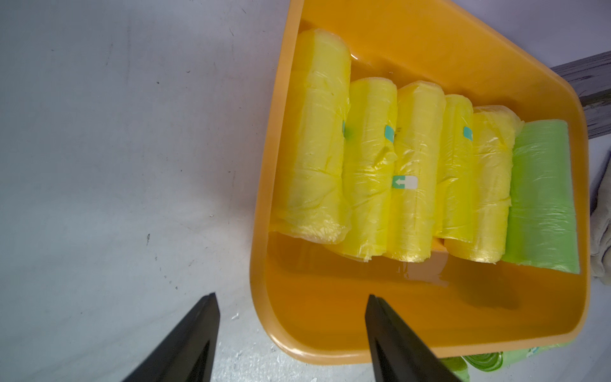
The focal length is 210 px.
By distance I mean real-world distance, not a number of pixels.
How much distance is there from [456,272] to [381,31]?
256mm

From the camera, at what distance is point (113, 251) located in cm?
14.3

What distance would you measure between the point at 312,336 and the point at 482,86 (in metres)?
0.29

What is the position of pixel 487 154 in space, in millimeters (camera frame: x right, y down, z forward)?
(176, -30, 203)

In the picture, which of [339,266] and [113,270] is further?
[339,266]

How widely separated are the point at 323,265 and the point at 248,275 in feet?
0.22

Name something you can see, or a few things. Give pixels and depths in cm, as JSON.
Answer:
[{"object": "storage box", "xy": [261, 231], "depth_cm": 10.9}]

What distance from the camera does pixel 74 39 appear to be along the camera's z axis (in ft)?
0.47

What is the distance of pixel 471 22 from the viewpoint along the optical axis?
176mm

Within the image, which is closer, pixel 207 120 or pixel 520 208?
pixel 207 120

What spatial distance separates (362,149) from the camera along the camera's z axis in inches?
6.29

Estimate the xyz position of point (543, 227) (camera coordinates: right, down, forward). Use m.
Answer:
(0.213, 0.032, 0.188)

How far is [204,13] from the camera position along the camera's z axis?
0.17m

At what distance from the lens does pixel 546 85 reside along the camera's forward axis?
22.4 cm

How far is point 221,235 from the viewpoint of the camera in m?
0.17

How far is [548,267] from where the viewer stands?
18.5cm

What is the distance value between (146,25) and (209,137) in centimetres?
8.6

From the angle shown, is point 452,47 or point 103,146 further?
point 452,47
